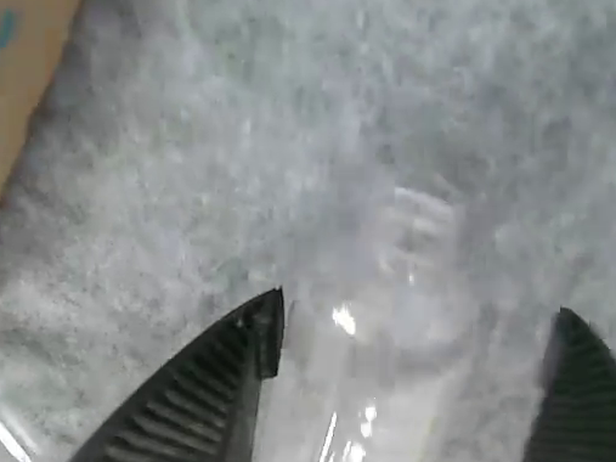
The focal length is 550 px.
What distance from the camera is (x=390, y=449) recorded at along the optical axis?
16.8 centimetres

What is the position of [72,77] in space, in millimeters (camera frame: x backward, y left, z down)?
(-129, 53, -35)

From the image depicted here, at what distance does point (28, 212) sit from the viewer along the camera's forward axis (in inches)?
5.71

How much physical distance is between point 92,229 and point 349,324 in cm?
7.1

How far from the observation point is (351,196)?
0.134m

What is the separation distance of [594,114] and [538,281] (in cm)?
4.4

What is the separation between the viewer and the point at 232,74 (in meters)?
0.125

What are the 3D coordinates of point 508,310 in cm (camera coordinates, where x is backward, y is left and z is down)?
(-14.3, -5.3, 2.1)

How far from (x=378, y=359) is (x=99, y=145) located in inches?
3.61

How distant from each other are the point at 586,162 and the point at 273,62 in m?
0.076

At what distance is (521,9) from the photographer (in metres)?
0.113

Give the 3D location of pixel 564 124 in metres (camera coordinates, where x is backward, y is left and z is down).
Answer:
(-0.122, -0.059, -0.024)

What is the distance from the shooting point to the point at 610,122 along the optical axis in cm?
12.0

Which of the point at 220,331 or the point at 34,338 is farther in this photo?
the point at 34,338

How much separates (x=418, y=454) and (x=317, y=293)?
0.212 ft

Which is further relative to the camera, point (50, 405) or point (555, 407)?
point (50, 405)

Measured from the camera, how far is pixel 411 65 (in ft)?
0.393

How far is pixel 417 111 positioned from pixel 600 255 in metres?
0.060

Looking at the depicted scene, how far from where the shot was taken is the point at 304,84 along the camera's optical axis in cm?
12.4

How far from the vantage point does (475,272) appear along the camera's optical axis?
139mm
